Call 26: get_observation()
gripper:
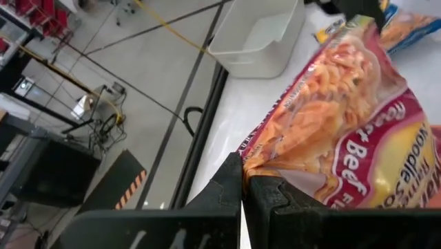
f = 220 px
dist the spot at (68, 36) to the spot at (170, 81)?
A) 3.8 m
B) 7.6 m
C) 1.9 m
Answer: A
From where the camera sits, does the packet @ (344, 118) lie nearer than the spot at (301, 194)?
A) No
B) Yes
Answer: A
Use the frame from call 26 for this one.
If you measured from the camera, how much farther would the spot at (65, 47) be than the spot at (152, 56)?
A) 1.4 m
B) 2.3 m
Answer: A
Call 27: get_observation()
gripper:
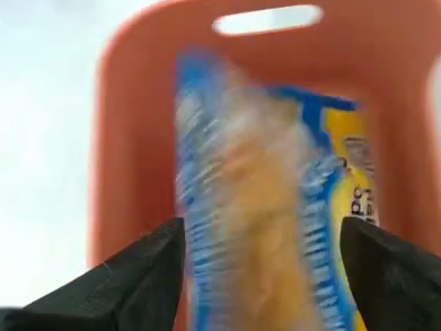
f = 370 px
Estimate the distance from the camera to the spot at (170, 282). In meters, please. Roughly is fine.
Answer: 0.1 m.
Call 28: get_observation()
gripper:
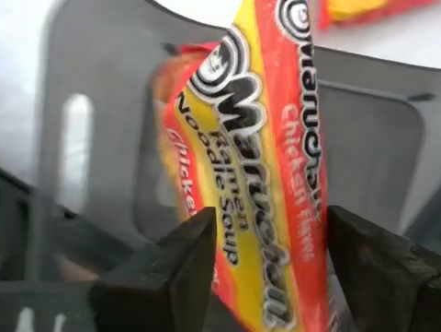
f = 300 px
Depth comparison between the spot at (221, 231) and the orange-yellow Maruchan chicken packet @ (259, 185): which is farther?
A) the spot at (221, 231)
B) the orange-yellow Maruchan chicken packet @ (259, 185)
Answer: A
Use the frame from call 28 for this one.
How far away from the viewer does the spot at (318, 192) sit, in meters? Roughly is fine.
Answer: 0.1 m.
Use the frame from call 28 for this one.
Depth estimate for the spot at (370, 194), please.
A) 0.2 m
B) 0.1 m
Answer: A
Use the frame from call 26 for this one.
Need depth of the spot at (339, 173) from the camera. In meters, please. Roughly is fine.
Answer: 0.1 m.
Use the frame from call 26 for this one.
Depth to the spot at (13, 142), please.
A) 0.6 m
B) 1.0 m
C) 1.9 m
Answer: C
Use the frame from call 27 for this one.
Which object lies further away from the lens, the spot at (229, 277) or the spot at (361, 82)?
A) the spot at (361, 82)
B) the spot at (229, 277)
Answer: A
